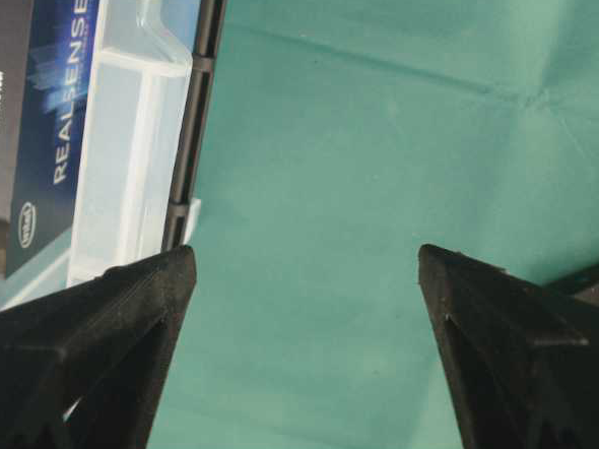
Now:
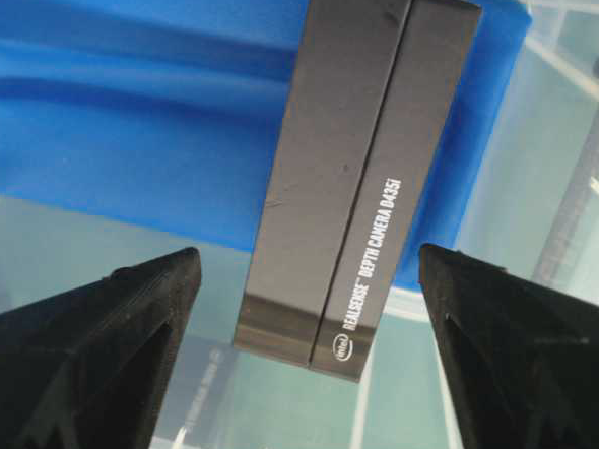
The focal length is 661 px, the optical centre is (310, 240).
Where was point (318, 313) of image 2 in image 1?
out of view
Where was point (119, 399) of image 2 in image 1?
on the gripper
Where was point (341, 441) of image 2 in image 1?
hidden
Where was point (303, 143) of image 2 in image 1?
out of view
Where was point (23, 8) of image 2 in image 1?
out of view
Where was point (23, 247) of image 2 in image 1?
out of view
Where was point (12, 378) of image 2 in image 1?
on the gripper
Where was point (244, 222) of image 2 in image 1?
out of view
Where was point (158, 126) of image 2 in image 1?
out of view
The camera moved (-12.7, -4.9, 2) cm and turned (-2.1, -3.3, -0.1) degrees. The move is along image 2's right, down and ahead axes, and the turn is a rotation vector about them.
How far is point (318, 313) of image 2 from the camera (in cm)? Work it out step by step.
Match in image 1: out of view, so can't triangulate
Estimated depth ≈ 24.4 cm
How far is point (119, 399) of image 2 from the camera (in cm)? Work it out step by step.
Match in image 1: it moves with the camera, so can't triangulate
Estimated depth ≈ 12.3 cm
